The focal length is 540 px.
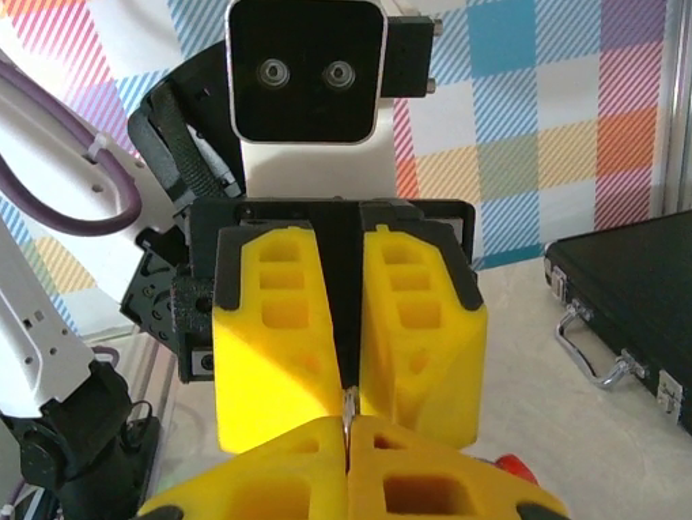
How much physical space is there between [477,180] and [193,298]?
0.644 m

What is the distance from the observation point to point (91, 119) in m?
0.649

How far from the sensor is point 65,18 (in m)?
0.596

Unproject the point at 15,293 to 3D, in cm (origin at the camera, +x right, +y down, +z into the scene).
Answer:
(-24.3, 2.5, 38.8)

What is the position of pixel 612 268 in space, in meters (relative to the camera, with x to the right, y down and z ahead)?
(0.288, 0.009, 0.579)

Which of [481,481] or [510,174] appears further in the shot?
[510,174]

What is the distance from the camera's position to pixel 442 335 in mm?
112

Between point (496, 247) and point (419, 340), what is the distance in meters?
0.731

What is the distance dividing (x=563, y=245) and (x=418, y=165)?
21.6 cm

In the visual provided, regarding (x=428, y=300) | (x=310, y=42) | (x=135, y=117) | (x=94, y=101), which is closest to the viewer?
(x=428, y=300)

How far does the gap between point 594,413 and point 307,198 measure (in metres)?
0.438

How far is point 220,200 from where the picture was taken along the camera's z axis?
0.529 feet

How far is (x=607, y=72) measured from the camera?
709mm

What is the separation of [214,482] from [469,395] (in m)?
0.059

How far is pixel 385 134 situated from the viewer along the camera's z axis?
0.168 metres

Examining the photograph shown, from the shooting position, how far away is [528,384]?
544 millimetres

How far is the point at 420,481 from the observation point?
73 millimetres

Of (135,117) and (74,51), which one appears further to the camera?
(74,51)

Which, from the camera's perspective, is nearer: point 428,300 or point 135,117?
point 428,300

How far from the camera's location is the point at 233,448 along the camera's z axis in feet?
0.377

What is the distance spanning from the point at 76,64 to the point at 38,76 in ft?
0.157

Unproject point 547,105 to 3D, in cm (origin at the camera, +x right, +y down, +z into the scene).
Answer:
(27.2, -20.9, 71.8)

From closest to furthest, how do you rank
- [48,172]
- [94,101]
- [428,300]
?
1. [428,300]
2. [48,172]
3. [94,101]
